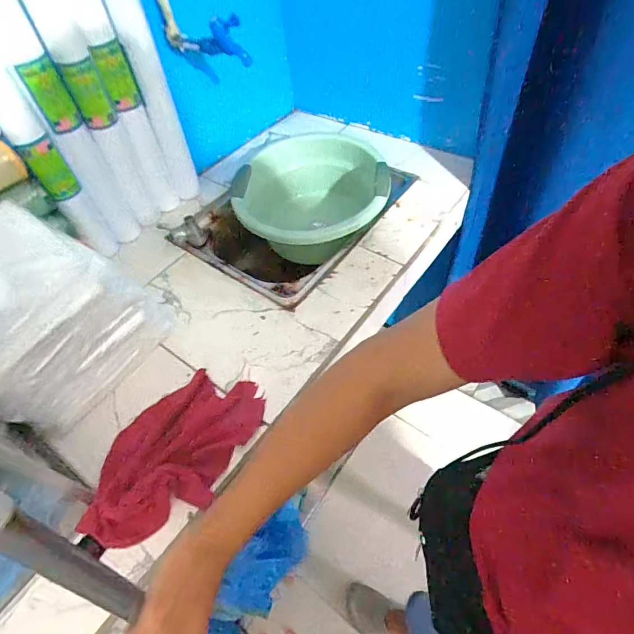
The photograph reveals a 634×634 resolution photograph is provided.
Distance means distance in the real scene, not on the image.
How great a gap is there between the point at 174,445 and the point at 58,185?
0.503 m

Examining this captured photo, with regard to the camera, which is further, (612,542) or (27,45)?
(27,45)

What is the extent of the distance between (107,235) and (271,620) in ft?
3.401

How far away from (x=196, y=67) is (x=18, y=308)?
662 millimetres

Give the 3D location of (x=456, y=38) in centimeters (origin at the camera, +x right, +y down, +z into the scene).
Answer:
(23.5, -46.8, 68.0)

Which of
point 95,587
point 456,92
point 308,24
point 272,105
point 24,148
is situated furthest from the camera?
point 272,105

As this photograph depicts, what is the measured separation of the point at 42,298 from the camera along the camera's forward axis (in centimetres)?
52.4

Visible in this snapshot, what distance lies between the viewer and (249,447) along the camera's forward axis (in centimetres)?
58.1

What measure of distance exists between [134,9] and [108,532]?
0.806m

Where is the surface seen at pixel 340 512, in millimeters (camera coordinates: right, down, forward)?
(72, 593, 1225)

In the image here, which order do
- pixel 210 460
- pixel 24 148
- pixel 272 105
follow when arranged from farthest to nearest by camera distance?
pixel 272 105, pixel 24 148, pixel 210 460

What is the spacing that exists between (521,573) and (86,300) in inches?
22.56

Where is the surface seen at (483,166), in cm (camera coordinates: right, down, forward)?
(38.7, -34.9, 93.7)

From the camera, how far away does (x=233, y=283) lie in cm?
78.2

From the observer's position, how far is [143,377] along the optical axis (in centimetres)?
65.5

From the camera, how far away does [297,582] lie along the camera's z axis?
1.113 meters

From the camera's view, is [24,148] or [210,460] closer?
[210,460]

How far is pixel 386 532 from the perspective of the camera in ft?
3.974

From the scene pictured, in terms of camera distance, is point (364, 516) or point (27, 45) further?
point (364, 516)

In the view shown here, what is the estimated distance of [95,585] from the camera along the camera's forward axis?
0.314m

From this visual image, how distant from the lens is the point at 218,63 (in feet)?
2.969

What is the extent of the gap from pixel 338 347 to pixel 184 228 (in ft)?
1.402

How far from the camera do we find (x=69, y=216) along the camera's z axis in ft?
2.455
